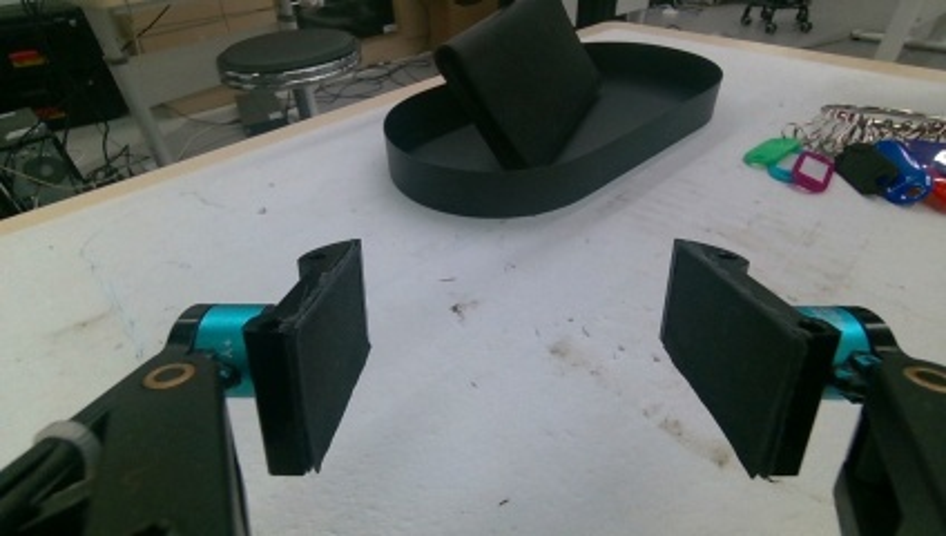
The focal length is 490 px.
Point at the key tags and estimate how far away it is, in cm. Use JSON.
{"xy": [857, 166], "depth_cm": 29.5}
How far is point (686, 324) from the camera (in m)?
0.103
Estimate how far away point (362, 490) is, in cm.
16.1
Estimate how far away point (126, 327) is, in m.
0.227
